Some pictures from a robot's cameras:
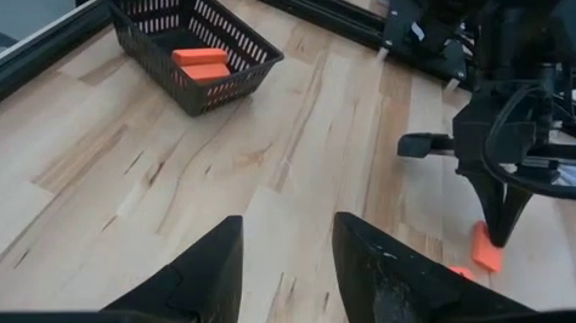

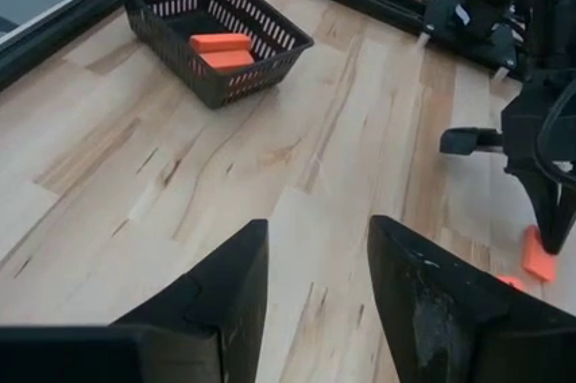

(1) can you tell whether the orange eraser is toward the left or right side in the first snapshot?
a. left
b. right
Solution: b. right
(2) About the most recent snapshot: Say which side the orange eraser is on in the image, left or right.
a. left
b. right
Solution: b. right
